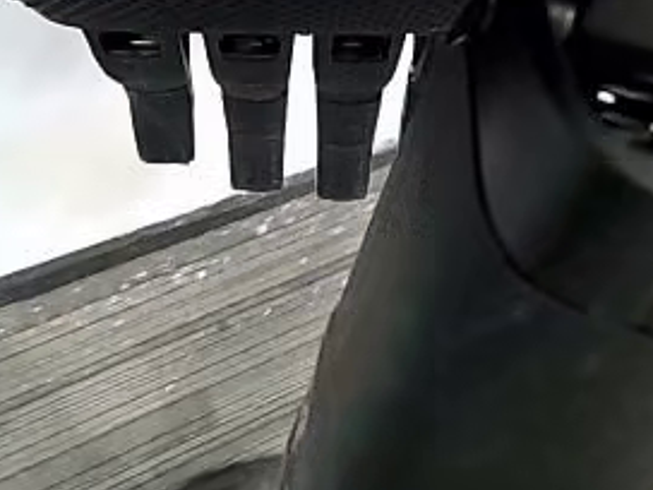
- Which is nearer to the camera, would you say: the spot at pixel (538, 457) or the spot at pixel (25, 467)?
[A] the spot at pixel (538, 457) [B] the spot at pixel (25, 467)
- A
- 4.3cm — is the spot at pixel (378, 313) closer than that to the camera?
[A] Yes [B] No
- B
- The spot at pixel (289, 238): how much farther than the spot at pixel (642, 450)?
[A] 97cm [B] 53cm
- B
- is the spot at pixel (442, 231) further away than 3.2cm from cam
[A] No [B] Yes
- B
